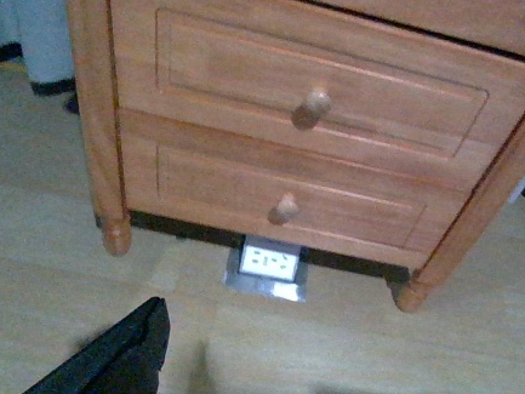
- Longest side of the drawer near (215, 53) — how long (meters)? A rough figure will do. Tell me briefly.
- At full length, the drawer near (215, 53) measures close to 0.36 m.
- If I'm looking through this camera, how far away is the drawer near (215, 53) (meters)? A rough figure will do. Tell me briefly.
- The drawer near (215, 53) appears at a camera distance of 0.41 m.
